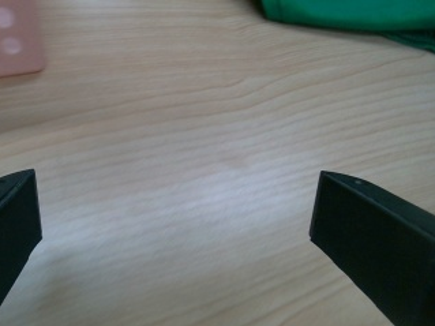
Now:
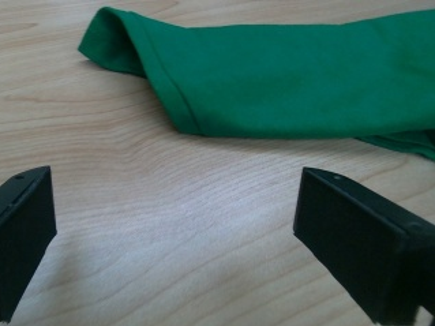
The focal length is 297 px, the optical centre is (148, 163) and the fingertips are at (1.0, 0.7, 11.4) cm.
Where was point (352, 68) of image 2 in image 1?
out of view
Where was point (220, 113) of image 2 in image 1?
[296, 2]
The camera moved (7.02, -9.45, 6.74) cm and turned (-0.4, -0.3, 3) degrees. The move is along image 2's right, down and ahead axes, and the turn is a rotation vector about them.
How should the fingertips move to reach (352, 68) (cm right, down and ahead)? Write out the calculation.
Same point in image 1: out of view, so can't triangulate
Depth ≈ 17.1 cm
Right of the camera ≈ 11.9 cm
Down from the camera ≈ -5.5 cm
Offset = (right, down, depth) − fingertips = (11.9, -5.5, 17.1) − (1.0, 0.7, 11.4) = (10.9, -6.2, 5.7) cm
Between the fingers? no
